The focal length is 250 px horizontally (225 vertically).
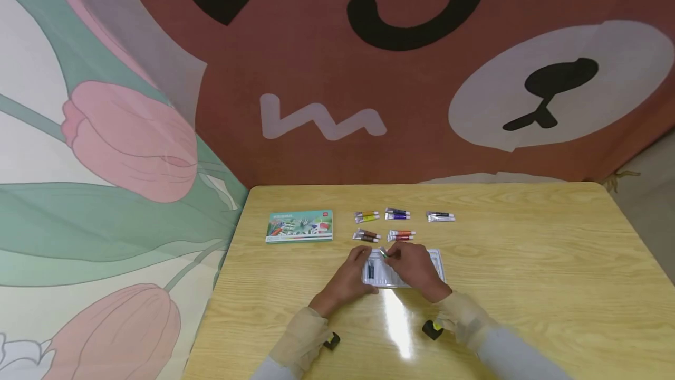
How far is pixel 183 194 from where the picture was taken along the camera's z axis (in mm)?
555

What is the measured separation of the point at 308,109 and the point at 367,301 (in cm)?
48.6

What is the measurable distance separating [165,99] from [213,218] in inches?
12.63

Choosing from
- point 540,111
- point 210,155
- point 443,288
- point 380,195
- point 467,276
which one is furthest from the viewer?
point 380,195

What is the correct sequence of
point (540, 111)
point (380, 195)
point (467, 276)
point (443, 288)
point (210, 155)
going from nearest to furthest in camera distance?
point (443, 288) → point (540, 111) → point (467, 276) → point (210, 155) → point (380, 195)

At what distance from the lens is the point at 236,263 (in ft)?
2.186

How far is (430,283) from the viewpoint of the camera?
1.450 feet

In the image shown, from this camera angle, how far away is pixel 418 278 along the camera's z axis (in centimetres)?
45.1

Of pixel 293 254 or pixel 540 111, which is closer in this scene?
pixel 540 111

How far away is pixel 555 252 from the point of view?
1.894 feet

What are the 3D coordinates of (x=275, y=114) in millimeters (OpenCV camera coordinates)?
(-132, -187, 553)

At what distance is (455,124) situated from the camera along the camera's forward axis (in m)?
0.535

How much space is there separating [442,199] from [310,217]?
0.369 m

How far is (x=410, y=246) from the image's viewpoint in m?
0.500

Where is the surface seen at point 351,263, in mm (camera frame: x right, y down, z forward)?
(37, 182, 558)

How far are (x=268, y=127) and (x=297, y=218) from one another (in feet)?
0.927

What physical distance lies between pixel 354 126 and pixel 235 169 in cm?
39.4

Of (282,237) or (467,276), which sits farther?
(282,237)

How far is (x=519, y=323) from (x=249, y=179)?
0.767 m

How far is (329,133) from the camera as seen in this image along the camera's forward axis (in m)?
0.584

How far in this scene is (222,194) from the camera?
0.685m

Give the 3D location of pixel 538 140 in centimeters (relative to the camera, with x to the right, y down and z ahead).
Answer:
(44.8, -12.3, 54.8)
